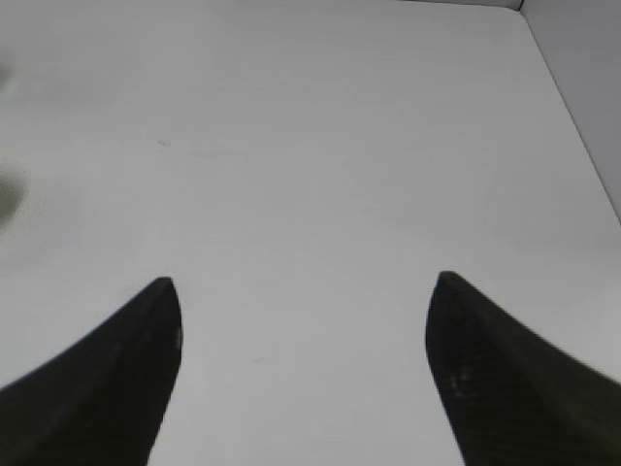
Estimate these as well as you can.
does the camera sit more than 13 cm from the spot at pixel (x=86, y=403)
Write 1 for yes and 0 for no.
0
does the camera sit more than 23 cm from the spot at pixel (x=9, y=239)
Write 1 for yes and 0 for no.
1
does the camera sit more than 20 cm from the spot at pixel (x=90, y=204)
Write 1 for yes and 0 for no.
1
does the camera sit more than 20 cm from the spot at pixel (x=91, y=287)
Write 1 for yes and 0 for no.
1
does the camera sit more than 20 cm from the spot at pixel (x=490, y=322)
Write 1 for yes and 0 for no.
0
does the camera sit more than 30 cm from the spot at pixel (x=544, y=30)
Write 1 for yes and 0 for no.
1
